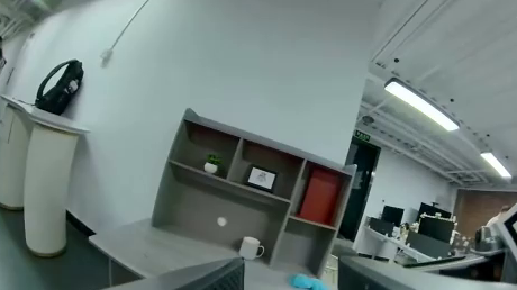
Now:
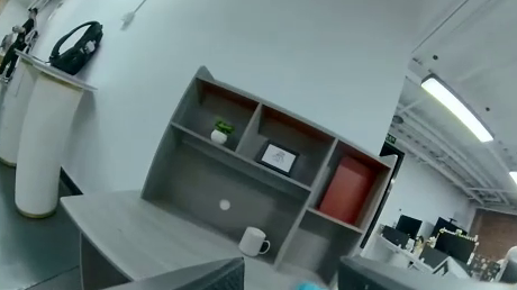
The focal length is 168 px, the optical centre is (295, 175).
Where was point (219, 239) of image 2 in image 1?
[223, 250]
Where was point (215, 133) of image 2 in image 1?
[207, 165]
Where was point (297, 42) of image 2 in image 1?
[265, 74]
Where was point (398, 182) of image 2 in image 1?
[378, 174]
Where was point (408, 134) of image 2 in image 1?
[381, 130]
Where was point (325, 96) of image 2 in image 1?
[294, 121]
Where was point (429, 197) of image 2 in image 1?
[410, 184]
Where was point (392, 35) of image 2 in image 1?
[349, 54]
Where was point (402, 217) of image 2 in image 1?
[386, 207]
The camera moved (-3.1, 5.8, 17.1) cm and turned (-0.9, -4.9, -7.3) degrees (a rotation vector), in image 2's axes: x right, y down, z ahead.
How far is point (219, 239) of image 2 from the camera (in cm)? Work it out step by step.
Same point in image 1: (223, 250)
Lens distortion: too large to triangulate
Depth by eye ≈ 63.0 cm
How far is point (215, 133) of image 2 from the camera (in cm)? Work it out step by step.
Same point in image 1: (207, 165)
Lens distortion: too large to triangulate
Depth by eye ≈ 60.8 cm
